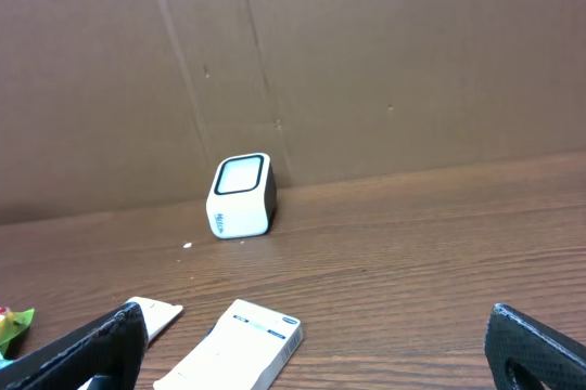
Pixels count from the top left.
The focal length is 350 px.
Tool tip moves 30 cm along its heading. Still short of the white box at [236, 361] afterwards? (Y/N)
N.
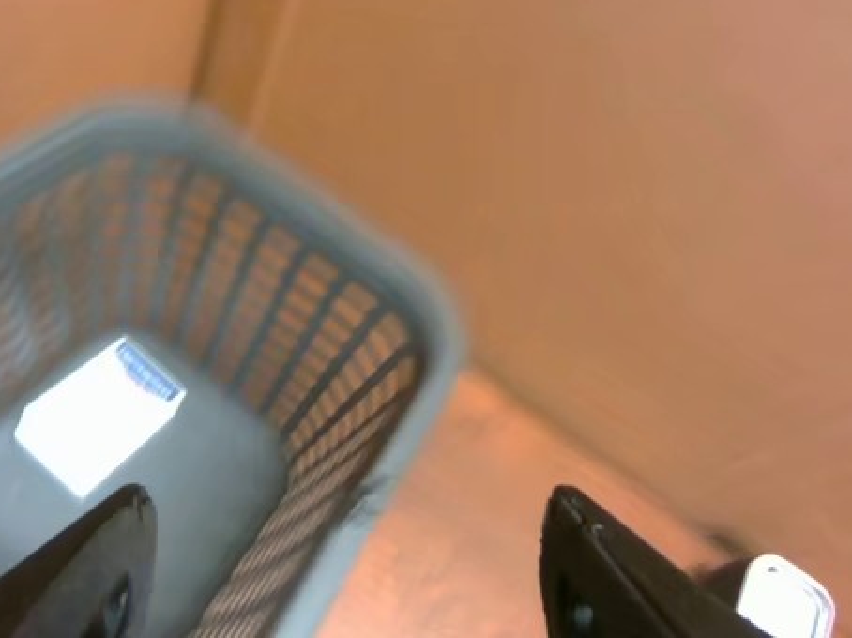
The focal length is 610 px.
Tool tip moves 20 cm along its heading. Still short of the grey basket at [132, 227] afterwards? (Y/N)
Y.
